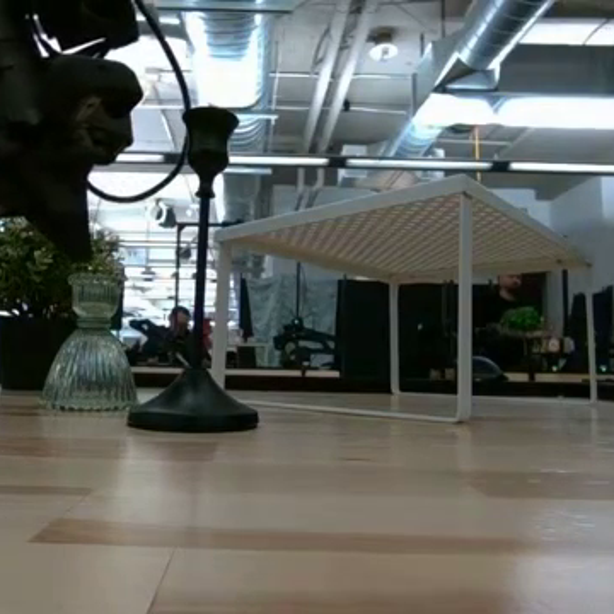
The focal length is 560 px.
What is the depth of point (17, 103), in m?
0.37
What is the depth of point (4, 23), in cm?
38.4
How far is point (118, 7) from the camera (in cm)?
40.3
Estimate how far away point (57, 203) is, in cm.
37.6
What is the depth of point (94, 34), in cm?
41.7
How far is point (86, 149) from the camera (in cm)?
38.1
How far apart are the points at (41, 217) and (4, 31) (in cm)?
12.9
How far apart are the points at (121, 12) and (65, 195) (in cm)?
14.4
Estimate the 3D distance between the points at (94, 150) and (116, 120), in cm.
5.1
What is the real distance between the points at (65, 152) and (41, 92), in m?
0.05
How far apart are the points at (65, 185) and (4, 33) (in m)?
0.11
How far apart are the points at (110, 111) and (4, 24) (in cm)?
9.8
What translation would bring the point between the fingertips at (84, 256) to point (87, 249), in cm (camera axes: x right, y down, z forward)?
0.3, -0.5, -0.2
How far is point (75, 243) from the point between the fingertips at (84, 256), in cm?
1.3
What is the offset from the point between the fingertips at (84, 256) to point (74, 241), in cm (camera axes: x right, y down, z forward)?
-0.4, -1.0, -1.0
